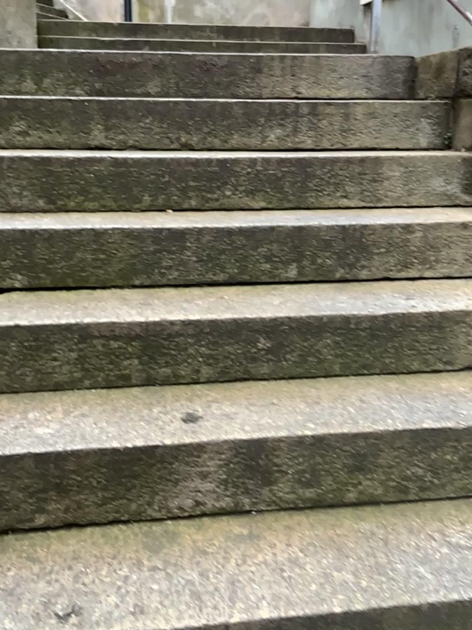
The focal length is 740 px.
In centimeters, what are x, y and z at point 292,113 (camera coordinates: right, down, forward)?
(20, -71, 263)

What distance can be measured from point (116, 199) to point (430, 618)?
4.56 feet

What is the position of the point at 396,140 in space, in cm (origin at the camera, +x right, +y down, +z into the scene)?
(55, -60, 257)

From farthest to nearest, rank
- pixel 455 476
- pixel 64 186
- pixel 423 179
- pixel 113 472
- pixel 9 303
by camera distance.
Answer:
pixel 423 179, pixel 64 186, pixel 9 303, pixel 455 476, pixel 113 472

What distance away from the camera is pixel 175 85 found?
2.73 metres

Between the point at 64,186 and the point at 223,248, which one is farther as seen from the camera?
the point at 64,186

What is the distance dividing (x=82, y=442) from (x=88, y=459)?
0.14ft

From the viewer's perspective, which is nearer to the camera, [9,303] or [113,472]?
[113,472]

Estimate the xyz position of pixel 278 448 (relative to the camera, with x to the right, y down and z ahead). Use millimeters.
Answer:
(85, 266, 1474)

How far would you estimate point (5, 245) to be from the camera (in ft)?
6.20

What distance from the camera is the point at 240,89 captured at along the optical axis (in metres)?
2.76

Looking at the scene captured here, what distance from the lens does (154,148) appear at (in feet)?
7.64

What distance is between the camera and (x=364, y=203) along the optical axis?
2251mm

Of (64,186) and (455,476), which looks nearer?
(455,476)

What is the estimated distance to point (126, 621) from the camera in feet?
3.81

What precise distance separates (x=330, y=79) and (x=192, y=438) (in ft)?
6.25

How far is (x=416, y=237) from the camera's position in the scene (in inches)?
82.8

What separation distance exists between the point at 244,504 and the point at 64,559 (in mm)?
366

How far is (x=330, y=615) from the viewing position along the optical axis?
1203mm

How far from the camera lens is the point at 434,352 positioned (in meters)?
1.83

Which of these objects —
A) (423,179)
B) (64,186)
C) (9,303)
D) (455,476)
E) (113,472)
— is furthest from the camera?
(423,179)

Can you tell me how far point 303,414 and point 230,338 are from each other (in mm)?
270

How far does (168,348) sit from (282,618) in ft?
2.28
